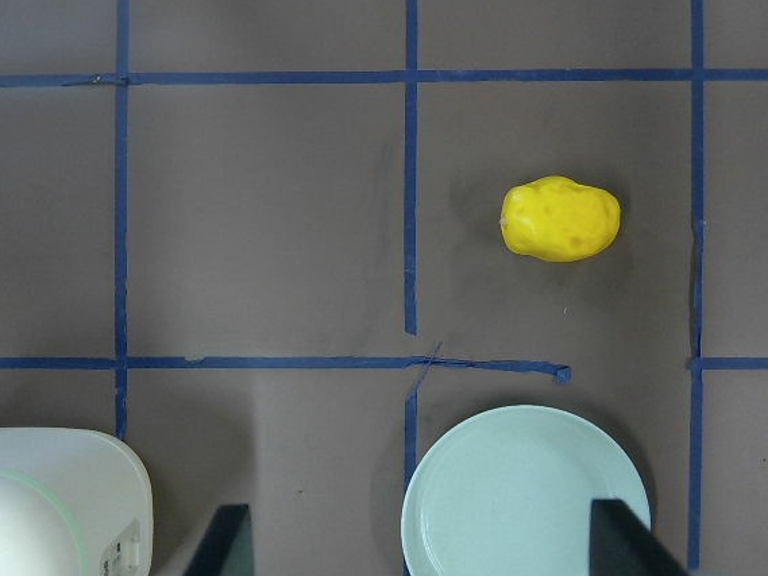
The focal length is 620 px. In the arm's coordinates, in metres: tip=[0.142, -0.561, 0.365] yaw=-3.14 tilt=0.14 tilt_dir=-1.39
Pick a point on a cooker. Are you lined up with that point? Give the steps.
Cooker: at (33, 528)
Going straight down, the gripper lands at: (399, 384)
Offset right in the picture ≈ -0.215 m
Offset up in the picture ≈ -0.065 m
Picture right, in the arm's axes = (cos(yaw), sin(yaw)) = (cos(-3.14), sin(-3.14)) = (-1.000, -0.002)
Picture up, in the arm's axes = (-sin(yaw), cos(yaw)) = (0.002, -1.000)
Move = offset right × picture right + offset up × picture up = -0.215 × (-1.000, -0.002) + (-0.065) × (0.002, -1.000) = (0.215, 0.065) m
Target = tip + move = (0.142, -0.561) + (0.215, 0.065) = (0.357, -0.496) m
Distance to move = √(0.215² + 0.065²) = 0.225 m
Lined up (within 0.02 m)? 0.225 ≥ 0.02, so no
